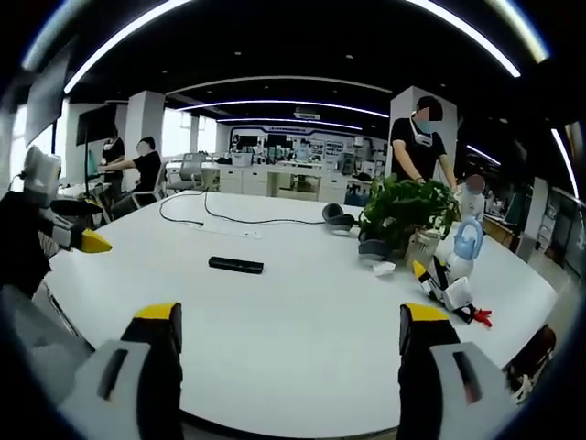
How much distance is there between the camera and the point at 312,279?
47.2 cm

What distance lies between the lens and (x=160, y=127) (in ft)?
11.157

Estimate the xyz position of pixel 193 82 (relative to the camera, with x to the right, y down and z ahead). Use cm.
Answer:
(-200.4, -282.0, 280.2)

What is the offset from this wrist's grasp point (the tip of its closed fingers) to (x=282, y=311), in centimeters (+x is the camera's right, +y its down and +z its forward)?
(-3.1, 12.7, 23.2)

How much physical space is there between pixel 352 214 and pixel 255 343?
89.0cm

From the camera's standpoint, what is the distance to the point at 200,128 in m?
4.658

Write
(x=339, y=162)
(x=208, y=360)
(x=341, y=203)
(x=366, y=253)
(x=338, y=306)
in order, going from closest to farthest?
(x=208, y=360) → (x=338, y=306) → (x=366, y=253) → (x=341, y=203) → (x=339, y=162)

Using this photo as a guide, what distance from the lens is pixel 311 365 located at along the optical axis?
0.243m

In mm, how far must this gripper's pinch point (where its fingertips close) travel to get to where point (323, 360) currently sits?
217

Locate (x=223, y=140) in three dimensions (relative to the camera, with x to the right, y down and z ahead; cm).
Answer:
(-202.5, -236.9, 514.8)

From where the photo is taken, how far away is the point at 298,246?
63.4cm

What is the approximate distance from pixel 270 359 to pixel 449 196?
0.708m

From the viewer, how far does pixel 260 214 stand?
0.891 metres

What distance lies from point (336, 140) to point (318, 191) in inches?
115.62

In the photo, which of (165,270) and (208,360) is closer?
(208,360)

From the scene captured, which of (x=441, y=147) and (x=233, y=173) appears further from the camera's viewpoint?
(x=233, y=173)

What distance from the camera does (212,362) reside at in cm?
22.4

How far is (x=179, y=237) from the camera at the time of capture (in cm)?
59.7

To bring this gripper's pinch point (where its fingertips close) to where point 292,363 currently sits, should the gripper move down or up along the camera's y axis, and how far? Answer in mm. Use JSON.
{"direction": "down", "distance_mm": 171}

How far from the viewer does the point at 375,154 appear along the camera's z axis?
4.789 meters

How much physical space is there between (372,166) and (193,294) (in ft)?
10.413

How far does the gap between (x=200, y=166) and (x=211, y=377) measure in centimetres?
296.2

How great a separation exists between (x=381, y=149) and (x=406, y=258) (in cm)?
516.1

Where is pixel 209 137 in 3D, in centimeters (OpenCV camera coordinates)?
(-245.8, -244.8, 499.3)

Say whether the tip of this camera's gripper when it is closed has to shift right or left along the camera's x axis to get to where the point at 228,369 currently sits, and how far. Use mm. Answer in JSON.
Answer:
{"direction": "left", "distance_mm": 108}

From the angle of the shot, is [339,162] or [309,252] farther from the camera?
[339,162]

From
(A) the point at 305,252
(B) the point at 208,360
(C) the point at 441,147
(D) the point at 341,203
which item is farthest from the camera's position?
(D) the point at 341,203
